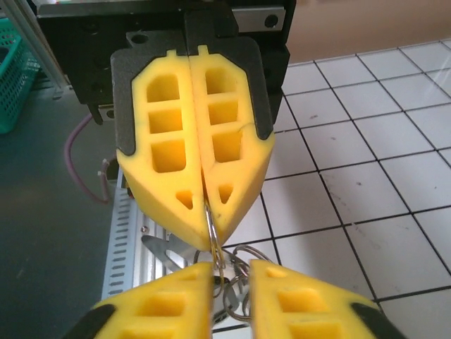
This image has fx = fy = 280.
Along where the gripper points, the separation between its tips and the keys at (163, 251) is 0.218m.
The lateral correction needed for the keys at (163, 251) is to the left.
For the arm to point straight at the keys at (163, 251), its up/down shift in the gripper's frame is 0.189m down.
